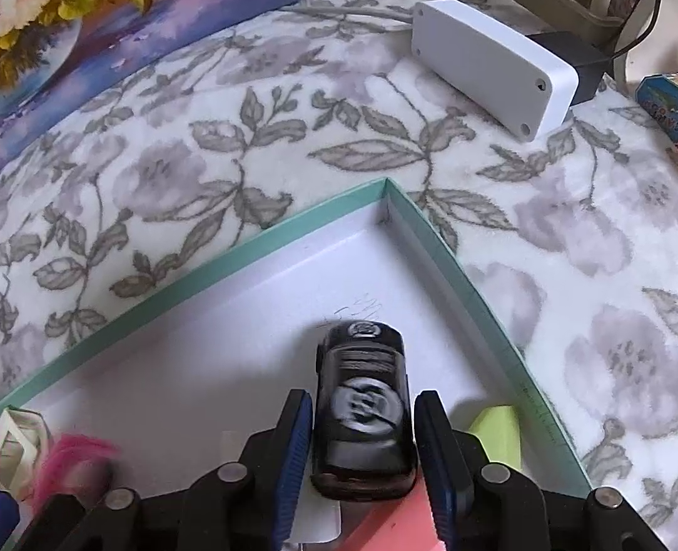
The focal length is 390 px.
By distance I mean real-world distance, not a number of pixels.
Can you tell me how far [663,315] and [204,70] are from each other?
357 mm

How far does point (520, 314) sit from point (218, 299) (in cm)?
13.9

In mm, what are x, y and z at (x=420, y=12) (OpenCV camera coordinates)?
(51, -176, 208)

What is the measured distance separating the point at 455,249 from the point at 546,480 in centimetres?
11.2

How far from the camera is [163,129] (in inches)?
9.65

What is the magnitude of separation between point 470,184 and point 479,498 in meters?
0.160

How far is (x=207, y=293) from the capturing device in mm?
169

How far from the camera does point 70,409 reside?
0.549ft

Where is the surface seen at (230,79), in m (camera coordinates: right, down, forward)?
(-0.084, -0.150, 0.258)

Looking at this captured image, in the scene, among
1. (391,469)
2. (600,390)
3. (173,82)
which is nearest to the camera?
(391,469)

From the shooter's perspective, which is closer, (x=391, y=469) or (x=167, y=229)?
(x=391, y=469)

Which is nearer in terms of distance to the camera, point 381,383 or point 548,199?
point 381,383

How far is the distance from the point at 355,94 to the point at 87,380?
233 millimetres

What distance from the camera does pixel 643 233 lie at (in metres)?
0.164

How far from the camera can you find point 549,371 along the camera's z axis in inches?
5.70

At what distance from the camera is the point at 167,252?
7.87 inches

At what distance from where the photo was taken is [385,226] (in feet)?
0.599

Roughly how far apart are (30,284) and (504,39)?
1.128 feet

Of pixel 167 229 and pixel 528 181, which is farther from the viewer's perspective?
pixel 167 229

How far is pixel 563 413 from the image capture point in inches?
5.36

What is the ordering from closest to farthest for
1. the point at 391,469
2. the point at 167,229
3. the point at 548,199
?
1. the point at 391,469
2. the point at 548,199
3. the point at 167,229

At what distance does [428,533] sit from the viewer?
0.108 metres

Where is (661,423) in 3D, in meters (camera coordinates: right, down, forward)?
(0.152, 0.067, 0.123)
